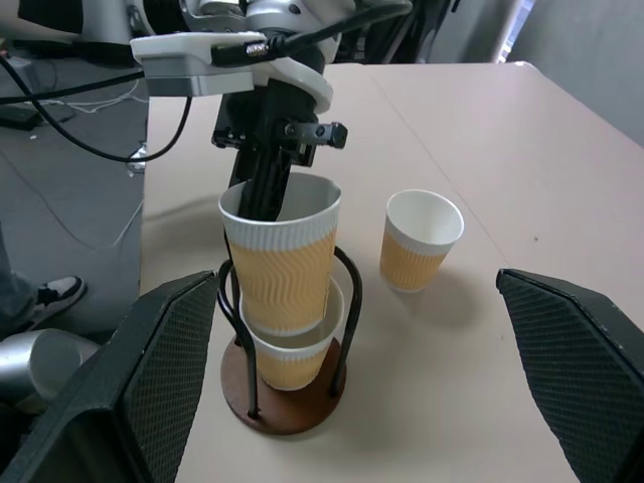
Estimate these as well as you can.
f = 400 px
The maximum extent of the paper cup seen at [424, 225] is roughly 9.9 centimeters.
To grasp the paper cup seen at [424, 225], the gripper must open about 6.4 centimeters.
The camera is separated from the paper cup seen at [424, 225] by 40.3 centimeters.
